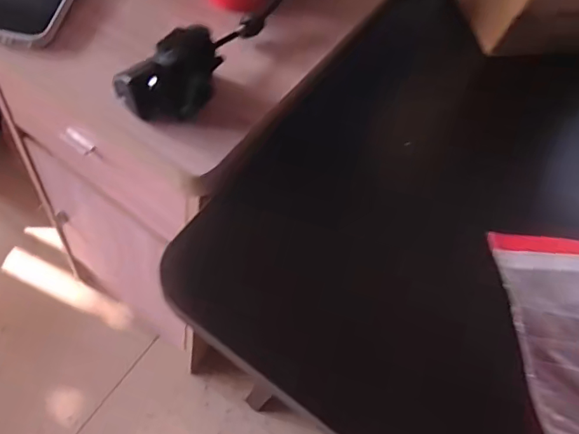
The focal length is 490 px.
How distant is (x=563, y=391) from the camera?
0.305 meters

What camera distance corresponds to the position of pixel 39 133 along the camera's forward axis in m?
0.570

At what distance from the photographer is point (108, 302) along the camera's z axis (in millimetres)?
992

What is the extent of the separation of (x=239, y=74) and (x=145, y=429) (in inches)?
30.72

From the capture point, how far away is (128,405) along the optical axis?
0.925m

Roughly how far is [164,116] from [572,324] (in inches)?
11.13

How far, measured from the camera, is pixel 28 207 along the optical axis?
1.065m

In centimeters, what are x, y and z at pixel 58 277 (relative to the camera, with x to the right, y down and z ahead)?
(-51.2, 13.2, 103.2)

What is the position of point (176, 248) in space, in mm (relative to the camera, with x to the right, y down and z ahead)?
(-73, 19, 303)

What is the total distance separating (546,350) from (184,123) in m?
0.258

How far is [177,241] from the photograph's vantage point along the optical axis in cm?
30.4

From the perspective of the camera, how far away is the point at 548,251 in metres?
0.351

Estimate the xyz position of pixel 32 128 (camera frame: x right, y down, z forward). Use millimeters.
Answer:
(-322, -110, 569)

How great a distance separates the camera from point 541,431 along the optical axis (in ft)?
0.940

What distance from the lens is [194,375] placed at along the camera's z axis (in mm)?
974

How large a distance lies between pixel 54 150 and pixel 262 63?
1.138 feet
